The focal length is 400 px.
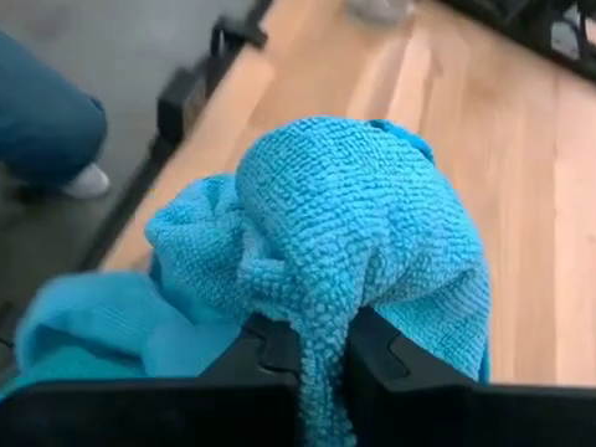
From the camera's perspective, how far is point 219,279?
111 mm

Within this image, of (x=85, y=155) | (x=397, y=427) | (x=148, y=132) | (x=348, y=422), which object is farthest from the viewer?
(x=148, y=132)

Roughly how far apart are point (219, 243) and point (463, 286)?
0.065 metres

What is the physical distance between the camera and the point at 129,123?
1313 millimetres

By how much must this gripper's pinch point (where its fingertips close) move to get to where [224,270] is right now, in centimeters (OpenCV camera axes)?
(-2.5, -0.6, 0.1)

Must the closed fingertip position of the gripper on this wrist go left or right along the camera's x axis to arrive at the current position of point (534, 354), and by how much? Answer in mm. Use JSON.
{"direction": "right", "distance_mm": 224}

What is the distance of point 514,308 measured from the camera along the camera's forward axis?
1.367 feet

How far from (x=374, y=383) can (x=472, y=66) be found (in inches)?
24.39

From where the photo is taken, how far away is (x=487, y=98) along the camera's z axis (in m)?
0.557

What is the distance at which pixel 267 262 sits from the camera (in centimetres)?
8.8

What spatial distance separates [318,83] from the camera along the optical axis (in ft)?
1.544

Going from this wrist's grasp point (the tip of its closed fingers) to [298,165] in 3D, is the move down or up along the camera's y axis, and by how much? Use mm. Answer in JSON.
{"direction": "up", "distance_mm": 33}

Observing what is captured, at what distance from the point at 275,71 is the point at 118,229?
25.3cm

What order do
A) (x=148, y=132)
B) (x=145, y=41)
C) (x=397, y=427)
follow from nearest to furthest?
(x=397, y=427)
(x=148, y=132)
(x=145, y=41)

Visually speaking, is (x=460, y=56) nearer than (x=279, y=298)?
No

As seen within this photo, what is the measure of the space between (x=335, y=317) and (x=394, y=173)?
4.0 centimetres

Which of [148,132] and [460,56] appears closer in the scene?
[460,56]

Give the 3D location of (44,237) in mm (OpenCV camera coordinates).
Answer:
(-697, 39, 1067)

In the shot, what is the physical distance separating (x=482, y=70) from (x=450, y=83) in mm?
77

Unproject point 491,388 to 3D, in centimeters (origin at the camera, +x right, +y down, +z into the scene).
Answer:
(1.7, 1.5, 3.6)

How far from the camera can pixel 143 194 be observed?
0.345 meters

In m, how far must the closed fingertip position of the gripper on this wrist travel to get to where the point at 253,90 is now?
0.369

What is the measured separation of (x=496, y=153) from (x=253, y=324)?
51.4 centimetres

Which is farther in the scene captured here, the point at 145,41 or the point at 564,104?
the point at 145,41

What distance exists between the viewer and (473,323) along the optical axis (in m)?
0.111

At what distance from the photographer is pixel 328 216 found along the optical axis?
0.086 m

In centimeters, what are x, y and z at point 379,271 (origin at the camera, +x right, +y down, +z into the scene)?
(1.7, 1.0, 8.7)
